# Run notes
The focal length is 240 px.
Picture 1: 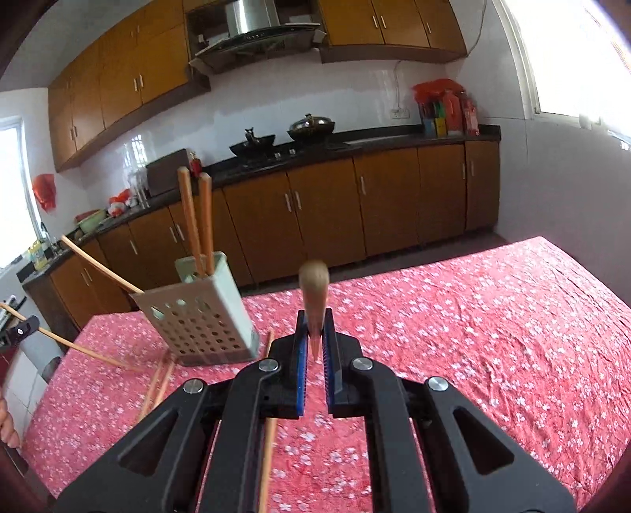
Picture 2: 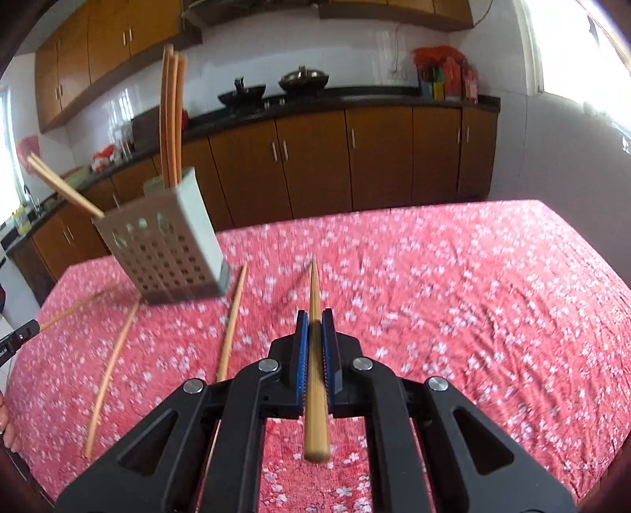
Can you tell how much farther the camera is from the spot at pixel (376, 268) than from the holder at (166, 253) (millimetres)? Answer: 57
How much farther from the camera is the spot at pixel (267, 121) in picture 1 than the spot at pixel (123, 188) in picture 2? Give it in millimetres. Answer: 450
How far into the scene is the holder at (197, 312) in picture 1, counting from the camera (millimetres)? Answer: 260
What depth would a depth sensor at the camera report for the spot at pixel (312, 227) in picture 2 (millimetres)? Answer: 375
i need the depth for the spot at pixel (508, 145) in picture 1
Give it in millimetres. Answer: 1188
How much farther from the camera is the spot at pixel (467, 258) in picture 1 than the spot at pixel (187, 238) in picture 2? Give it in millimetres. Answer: 198
